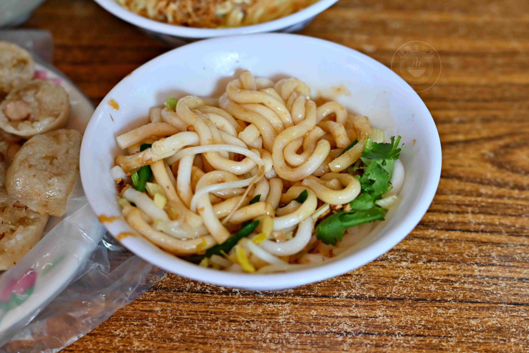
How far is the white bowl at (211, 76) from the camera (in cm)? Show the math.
Endpoints: (81, 161), (442, 161)
Physical size ~ 16.5 cm
Size in the image = 442 - 81 = 361 px
Focal length ~ 1100 px
Distance = focal length * physical size / size in the image = 1100 * 16.5 / 361 = 50.3 cm
